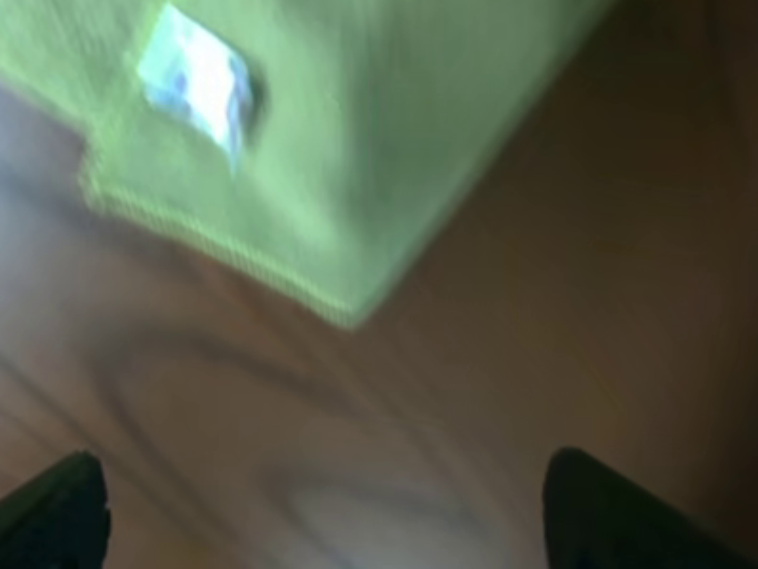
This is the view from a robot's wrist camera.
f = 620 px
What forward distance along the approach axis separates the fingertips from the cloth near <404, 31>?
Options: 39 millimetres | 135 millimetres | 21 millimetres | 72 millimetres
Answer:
135 millimetres
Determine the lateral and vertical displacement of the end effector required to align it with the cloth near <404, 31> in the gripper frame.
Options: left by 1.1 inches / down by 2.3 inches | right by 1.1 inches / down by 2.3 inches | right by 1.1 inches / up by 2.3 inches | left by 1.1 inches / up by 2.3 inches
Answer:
right by 1.1 inches / up by 2.3 inches
